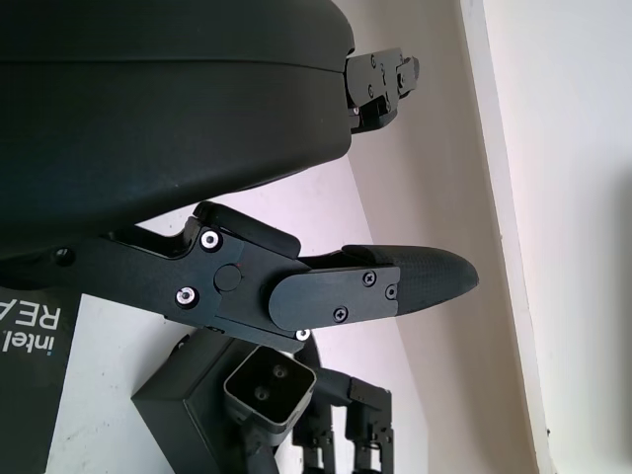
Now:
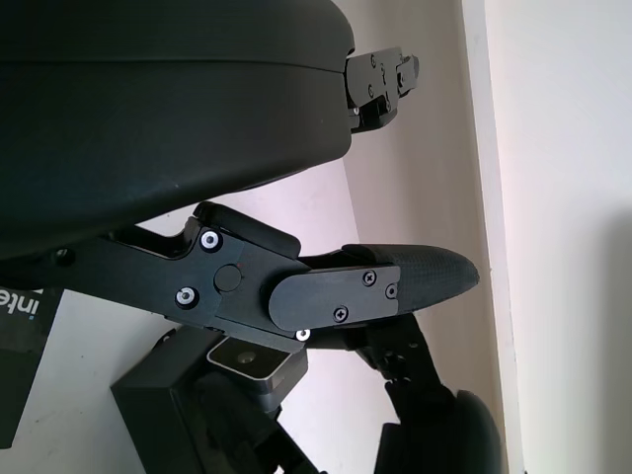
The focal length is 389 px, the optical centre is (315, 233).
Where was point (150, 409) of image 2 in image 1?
[171, 415]
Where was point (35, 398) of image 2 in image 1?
[63, 417]
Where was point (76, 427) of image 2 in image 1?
[104, 437]
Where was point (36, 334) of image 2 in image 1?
[55, 367]
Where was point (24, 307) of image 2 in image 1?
[41, 345]
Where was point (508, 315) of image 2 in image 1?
[519, 285]
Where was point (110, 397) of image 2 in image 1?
[132, 408]
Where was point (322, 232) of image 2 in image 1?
[327, 219]
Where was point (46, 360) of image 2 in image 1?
[70, 381]
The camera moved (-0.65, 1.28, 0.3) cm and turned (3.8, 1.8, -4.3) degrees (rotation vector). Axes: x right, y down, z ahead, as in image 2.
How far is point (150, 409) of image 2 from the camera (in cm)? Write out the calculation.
Same point in image 1: (171, 415)
Lens distortion: small
Corrected for the turn = (171, 415) rotated by (-3.8, -1.8, 4.3) degrees = (137, 438)
Parallax in y = 438 − 409 = 29 px
Pixels from centre = 438 − 233 = 205 px
Depth = (focal length × move down − pixels from centre × move ahead) ÷ parallax = (389 × 1.28 − 205 × 0.3) ÷ 29 = (497.92 − 61.5) ÷ 29 = 436.42 ÷ 29 = 15.0 cm
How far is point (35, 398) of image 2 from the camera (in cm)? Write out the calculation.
Same point in image 1: (63, 417)
Lens distortion: small
Corrected for the turn = (63, 417) rotated by (-3.8, -1.8, 4.3) degrees = (21, 433)
Parallax in y = 433 − 398 = 35 px
Pixels from centre = 433 − 233 = 200 px
Depth = (focal length × move down − pixels from centre × move ahead) ÷ parallax = (389 × 1.28 − 200 × 0.3) ÷ 35 = (497.92 − 60) ÷ 35 = 437.92 ÷ 35 = 12.5 cm
